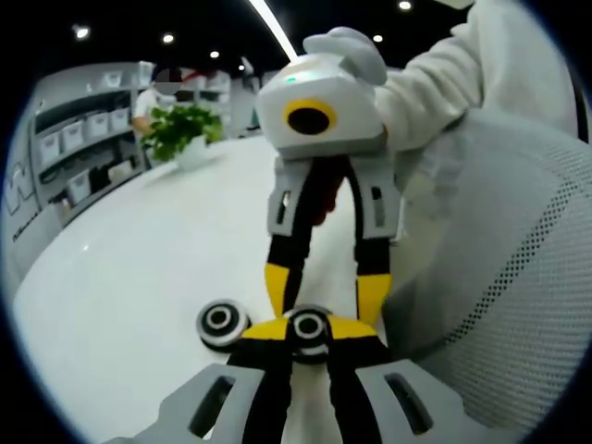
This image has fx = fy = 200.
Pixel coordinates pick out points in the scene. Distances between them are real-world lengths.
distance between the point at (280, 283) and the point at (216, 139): 32 inches
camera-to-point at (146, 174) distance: 35 inches
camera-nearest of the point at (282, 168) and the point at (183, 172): The point at (282, 168)
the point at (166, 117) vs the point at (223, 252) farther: The point at (166, 117)
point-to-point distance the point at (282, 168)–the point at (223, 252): 5 inches
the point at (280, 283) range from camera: 5 inches
